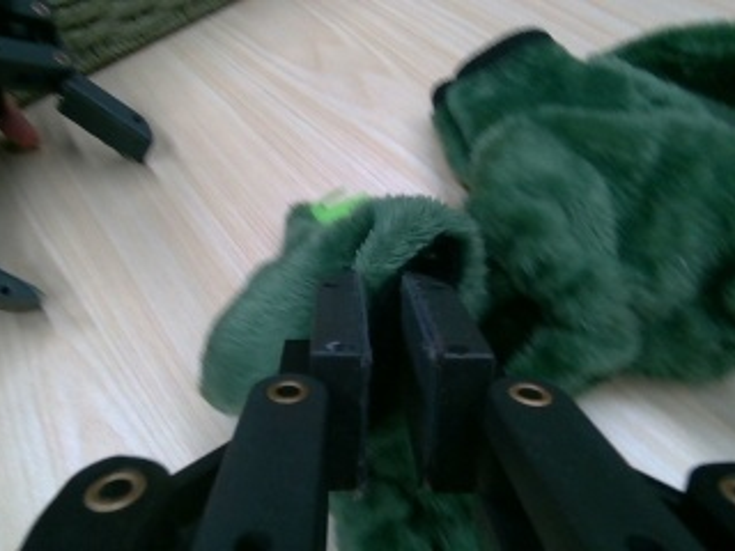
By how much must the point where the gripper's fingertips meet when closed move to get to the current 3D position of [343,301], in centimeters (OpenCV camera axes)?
(-0.5, -0.2, -2.6)

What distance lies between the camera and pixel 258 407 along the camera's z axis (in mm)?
64

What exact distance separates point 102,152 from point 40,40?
0.174ft

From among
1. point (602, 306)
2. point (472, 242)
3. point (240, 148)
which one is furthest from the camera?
point (240, 148)

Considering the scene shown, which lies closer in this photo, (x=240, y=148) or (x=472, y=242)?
(x=472, y=242)

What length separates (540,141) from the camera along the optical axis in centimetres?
15.6

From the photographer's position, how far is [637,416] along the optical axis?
15.3 centimetres

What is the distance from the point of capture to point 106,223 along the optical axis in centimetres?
20.8

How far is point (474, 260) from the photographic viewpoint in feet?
0.33

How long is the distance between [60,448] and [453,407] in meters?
0.15

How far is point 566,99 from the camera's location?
0.18 m

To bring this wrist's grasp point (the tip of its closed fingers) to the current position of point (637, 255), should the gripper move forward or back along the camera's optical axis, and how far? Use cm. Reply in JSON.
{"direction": "forward", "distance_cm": 2.6}

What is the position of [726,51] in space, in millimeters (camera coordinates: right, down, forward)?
(129, -81, 190)

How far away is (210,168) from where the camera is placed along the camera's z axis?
0.22m

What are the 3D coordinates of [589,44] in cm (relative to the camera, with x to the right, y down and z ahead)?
(10.5, -11.0, 24.6)

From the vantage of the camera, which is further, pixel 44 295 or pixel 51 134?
pixel 51 134

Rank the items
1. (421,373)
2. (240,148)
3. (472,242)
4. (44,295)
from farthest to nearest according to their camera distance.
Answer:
(240,148) → (44,295) → (472,242) → (421,373)

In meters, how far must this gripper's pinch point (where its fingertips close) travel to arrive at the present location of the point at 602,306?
0.07

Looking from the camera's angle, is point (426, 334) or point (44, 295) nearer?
point (426, 334)

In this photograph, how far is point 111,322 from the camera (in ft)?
0.60

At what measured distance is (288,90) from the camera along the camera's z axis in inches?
9.65

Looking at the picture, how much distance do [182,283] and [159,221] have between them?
3.6cm

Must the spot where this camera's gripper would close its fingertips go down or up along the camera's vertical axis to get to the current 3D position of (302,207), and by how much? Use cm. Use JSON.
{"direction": "up", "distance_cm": 3.1}

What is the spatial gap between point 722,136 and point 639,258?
38 millimetres

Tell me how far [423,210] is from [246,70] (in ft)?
0.66

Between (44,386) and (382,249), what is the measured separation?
146mm

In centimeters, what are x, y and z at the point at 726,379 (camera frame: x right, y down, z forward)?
(10.8, 3.1, 15.8)
